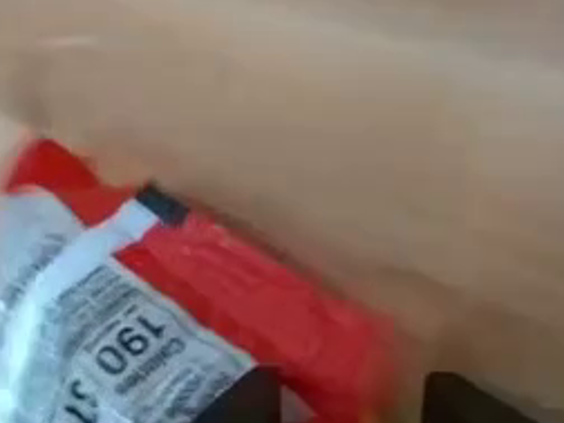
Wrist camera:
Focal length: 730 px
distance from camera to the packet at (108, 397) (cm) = 11
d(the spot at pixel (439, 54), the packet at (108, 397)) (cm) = 7
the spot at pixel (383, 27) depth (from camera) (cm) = 11
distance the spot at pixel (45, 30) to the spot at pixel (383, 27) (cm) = 10
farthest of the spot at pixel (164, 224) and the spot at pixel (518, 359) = spot at pixel (164, 224)
